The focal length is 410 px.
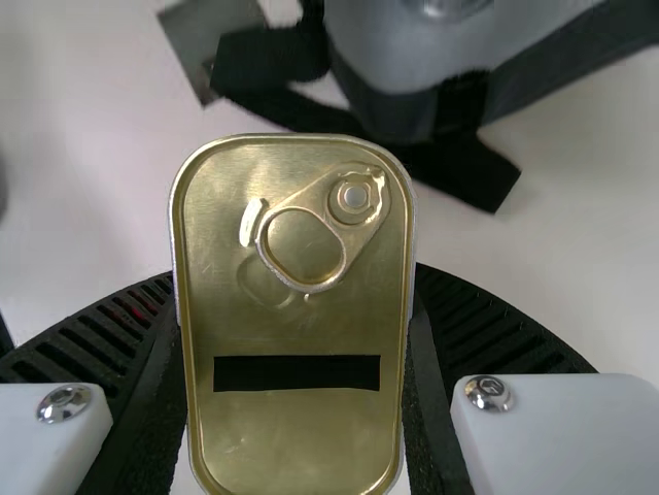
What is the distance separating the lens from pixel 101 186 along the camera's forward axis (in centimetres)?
23.9

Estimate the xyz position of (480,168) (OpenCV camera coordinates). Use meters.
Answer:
(0.082, -0.042, 0.219)

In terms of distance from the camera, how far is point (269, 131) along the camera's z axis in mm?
238

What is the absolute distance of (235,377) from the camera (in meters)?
0.093

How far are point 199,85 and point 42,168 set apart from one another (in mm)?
107

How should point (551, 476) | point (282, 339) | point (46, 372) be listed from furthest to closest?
point (282, 339) → point (46, 372) → point (551, 476)

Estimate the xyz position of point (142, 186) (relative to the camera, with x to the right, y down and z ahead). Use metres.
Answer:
(-0.111, -0.036, 0.238)

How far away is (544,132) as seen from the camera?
0.230m

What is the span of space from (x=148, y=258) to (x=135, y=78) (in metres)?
0.109

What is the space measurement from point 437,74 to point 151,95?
0.168 metres

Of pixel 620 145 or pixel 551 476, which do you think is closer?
pixel 551 476

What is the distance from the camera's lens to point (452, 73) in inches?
8.77

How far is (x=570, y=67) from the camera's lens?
0.505 feet

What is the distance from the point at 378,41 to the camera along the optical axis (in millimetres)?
227

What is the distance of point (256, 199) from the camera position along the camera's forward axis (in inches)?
3.43

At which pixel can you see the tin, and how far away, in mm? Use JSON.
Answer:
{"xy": [298, 428], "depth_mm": 95}

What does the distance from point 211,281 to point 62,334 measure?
31mm

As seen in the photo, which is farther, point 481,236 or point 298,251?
point 481,236
